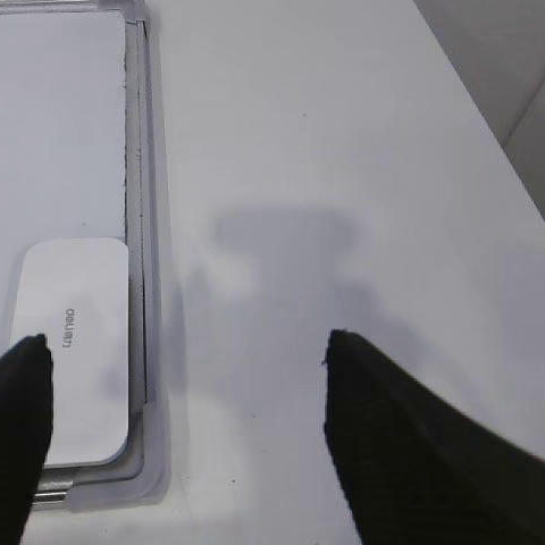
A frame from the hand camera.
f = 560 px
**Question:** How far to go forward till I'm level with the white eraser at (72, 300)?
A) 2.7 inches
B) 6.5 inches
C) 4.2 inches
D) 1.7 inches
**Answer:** B

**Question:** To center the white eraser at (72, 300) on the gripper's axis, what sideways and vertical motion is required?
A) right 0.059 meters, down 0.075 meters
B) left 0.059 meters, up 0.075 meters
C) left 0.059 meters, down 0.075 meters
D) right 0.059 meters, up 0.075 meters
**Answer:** C

